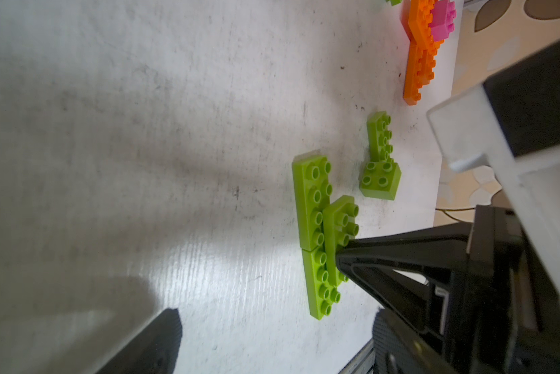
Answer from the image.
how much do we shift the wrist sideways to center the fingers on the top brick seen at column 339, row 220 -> 1.8 inches right
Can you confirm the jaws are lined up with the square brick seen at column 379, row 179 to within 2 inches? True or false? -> false
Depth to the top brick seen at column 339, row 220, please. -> 6.5 inches
